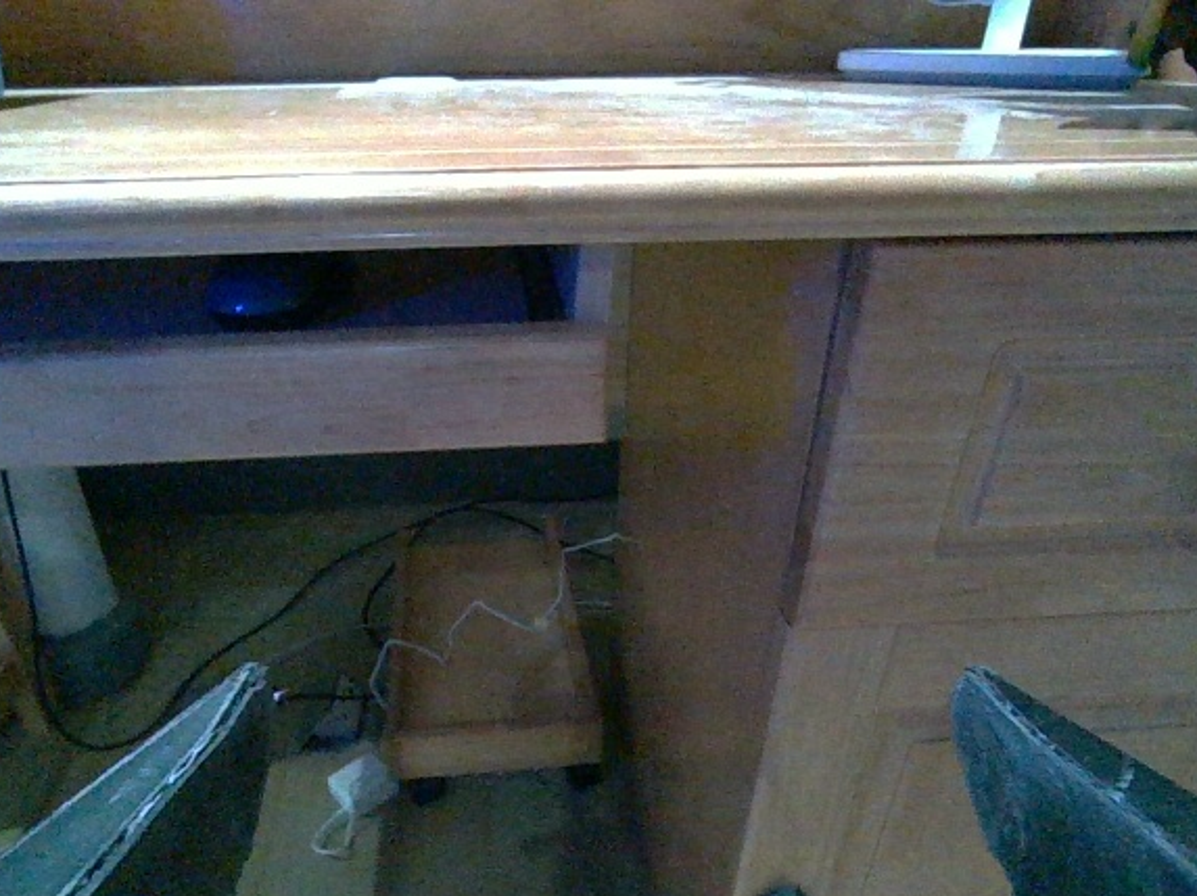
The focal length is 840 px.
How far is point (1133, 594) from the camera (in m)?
0.425
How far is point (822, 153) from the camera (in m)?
0.319
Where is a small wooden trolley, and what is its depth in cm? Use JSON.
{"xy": [489, 669], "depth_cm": 96.4}
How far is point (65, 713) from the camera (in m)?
1.057
